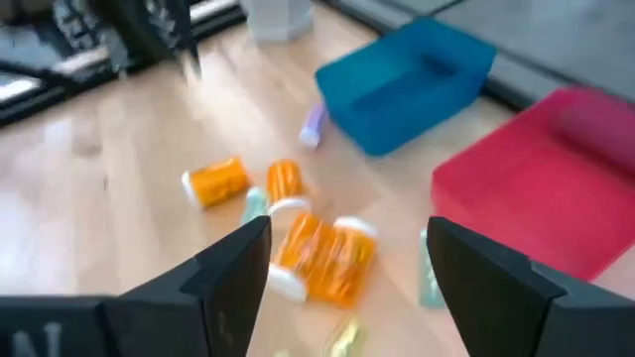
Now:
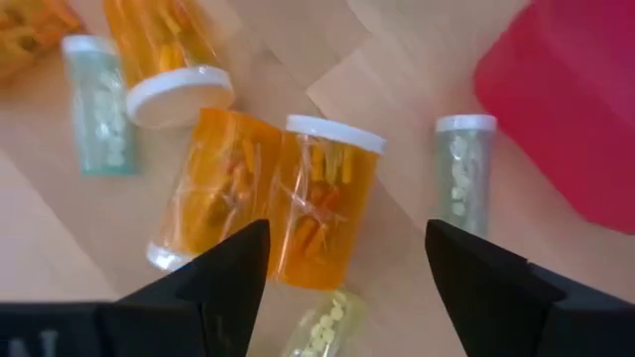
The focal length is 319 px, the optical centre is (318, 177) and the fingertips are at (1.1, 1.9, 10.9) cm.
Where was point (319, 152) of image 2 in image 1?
[344, 233]
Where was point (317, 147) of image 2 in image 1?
[343, 231]
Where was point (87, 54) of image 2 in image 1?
[254, 197]
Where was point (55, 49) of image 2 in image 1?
[241, 195]
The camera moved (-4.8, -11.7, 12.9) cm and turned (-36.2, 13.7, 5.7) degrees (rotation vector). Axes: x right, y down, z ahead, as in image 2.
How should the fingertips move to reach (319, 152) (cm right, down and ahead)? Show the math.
Same point in image 1: (344, 233)
Lens distortion: small
Corrected for the turn = (344, 233) rotated by (36.2, -13.7, -5.7) degrees = (258, 19)
Shift in y = 19 - 152 = -133 px
Pixels from centre = 19 - 177 = -158 px
Depth = (focal length * move down - pixels from centre * move ahead) / shift = (319 * (-11.7) - (-158) * 12.9) / (-133) = (-3732.3 - (-2038.2)) / (-133) = -1694.1 / (-133) = 12.7 cm
Right of the camera = (x - centre x) * depth / focal length = (319 - 318) * 12.7 / 319 = 0.0 cm
Down from the camera = (y - centre y) * depth / focal length = (152 - 177) * 12.7 / 319 = -1.0 cm
From the fingertips = (right, down, depth) - fingertips = (0.0, -1.0, 12.7) - (1.1, 1.9, 10.9) = (-1.1, -2.9, 1.8) cm
Between the fingers? no
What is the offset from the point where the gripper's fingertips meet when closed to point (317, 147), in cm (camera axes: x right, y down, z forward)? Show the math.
Same point in image 1: (343, 231)
Lens distortion: small
Corrected for the turn = (343, 231) rotated by (36.2, -13.7, -5.7) degrees = (257, 17)
Shift in y = 17 - 147 = -130 px
Pixels from centre = 17 - 177 = -160 px
Depth = (focal length * move down - pixels from centre * move ahead) / shift = (319 * (-11.7) - (-160) * 12.9) / (-130) = (-3732.3 - (-2064)) / (-130) = -1668.3 / (-130) = 12.8 cm
Right of the camera = (x - centre x) * depth / focal length = (317 - 318) * 12.8 / 319 = 0.0 cm
Down from the camera = (y - centre y) * depth / focal length = (147 - 177) * 12.8 / 319 = -1.2 cm
From the fingertips = (right, down, depth) - fingertips = (0.0, -1.2, 12.8) - (1.1, 1.9, 10.9) = (-1.1, -3.1, 1.9) cm
Between the fingers? no
